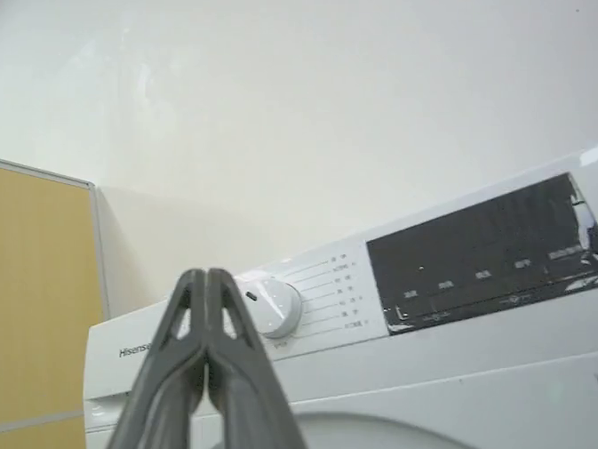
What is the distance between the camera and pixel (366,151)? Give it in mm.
877 millimeters

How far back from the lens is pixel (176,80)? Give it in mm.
1141 millimeters

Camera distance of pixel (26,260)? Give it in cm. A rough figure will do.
103 centimeters

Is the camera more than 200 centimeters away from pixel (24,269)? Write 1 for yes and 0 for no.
0

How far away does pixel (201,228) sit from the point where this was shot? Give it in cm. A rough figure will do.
104 centimeters

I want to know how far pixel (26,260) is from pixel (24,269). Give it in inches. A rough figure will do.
1 inch

